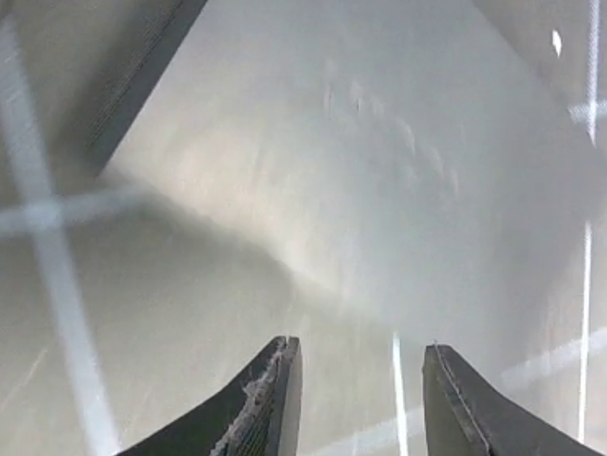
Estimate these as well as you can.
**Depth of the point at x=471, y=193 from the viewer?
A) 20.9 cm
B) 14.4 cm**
A

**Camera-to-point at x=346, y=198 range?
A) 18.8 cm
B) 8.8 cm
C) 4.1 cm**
A

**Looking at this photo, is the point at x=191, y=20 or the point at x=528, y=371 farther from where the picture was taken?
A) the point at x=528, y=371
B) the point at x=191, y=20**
A

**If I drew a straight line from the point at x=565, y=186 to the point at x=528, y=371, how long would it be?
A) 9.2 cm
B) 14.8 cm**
A

